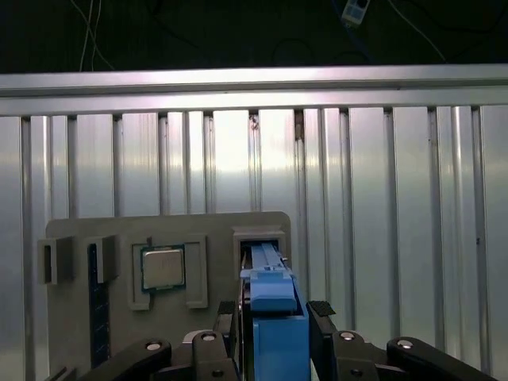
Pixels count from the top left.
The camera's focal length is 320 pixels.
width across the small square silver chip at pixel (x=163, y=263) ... 31 millimeters
